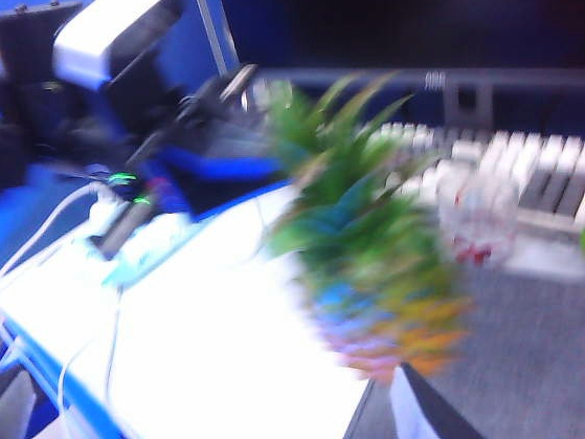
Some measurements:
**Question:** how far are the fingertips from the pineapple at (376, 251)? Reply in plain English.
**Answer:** Something like 16.0 cm.

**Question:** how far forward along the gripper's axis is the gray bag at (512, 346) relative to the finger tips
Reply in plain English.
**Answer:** 22.3 cm from the fingertips.

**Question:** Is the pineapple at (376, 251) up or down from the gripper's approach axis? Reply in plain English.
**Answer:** Move the gripper down.

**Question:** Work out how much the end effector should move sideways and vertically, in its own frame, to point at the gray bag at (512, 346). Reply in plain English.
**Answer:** You'd move 22.6 cm to the right and 25.3 cm down.

